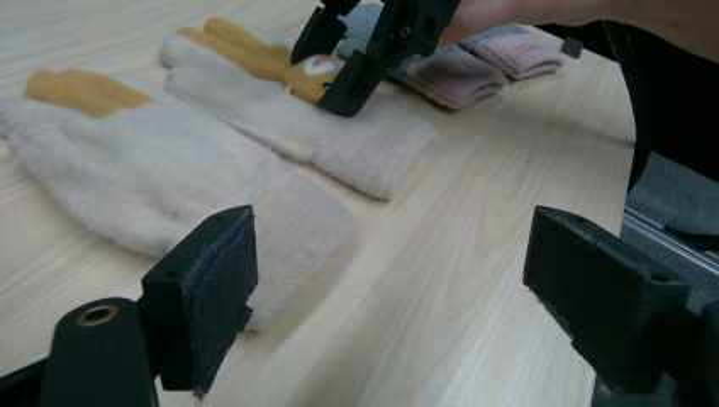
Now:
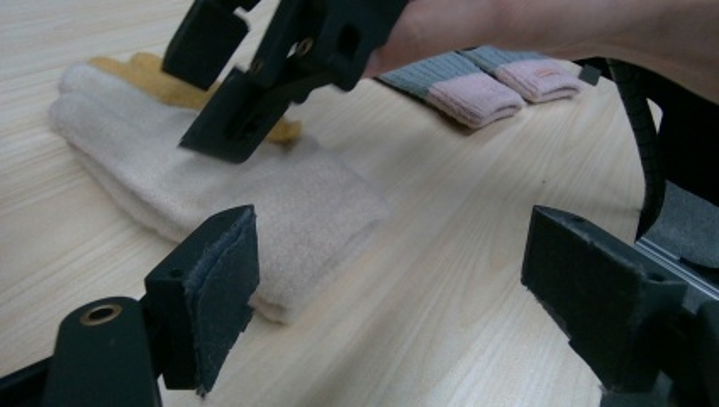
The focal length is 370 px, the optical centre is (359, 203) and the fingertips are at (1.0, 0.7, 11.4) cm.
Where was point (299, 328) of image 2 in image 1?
[275, 334]
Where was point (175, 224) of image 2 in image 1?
[134, 233]
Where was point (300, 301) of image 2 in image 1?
[278, 305]
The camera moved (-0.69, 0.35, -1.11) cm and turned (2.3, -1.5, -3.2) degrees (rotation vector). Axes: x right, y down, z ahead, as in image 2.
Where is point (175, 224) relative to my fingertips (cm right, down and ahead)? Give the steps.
In image 1: (134, 233)
Lens distortion: small
Without the rotation = (134, 233) rotated by (-2.3, 1.5, 3.2) degrees = (145, 235)
Parallax in x = 145 - 175 = -30 px
Pixels from centre = 145 - 359 = -214 px
Depth = (focal length * move right - pixels from centre * move ahead) / parallax = (370 * (-0.69) - (-214) * (-1.11)) / (-30) = (-255.3 - 237.54) / (-30) = -492.84 / (-30) = 16.4 cm
Right of the camera = (x - centre x) * depth / focal length = (175 - 359) * 16.4 / 370 = -8.2 cm
Down from the camera = (y - centre y) * depth / focal length = (224 - 203) * 16.4 / 370 = 0.9 cm
From the fingertips = (right, down, depth) - fingertips = (-8.2, 0.9, 16.4) - (1.0, 0.7, 11.4) = (-9.2, 0.2, 5.0) cm
Between the fingers? no
